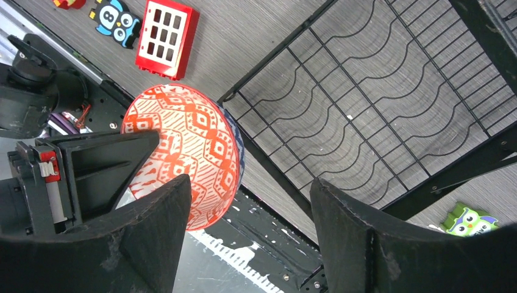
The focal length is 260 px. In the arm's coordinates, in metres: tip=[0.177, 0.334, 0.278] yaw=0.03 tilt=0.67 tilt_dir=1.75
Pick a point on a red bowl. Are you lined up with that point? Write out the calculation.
Red bowl: at (189, 146)
Where the gripper would land if lowered vertically: (273, 125)
Offset right in the picture: about -0.069 m
Offset up in the picture: about 0.000 m
Picture right, in the arm's axes = (cos(yaw), sin(yaw)) = (cos(0.03), sin(0.03)) = (1.000, 0.030)
Picture up, in the arm's axes = (-sin(yaw), cos(yaw)) = (-0.030, 1.000)
Move = offset right * picture right + offset up * picture up = -0.069 * (1.000, 0.030) + 0.000 * (-0.030, 1.000) = (-0.069, -0.002) m
New position = tip + move = (0.177, 0.334) + (-0.069, -0.002) = (0.108, 0.332) m
Length of the move = sqrt((-0.069)^2 + (-0.002)^2) = 0.069 m
Lined up (within 0.02 m)? 0.069 >= 0.02, so no
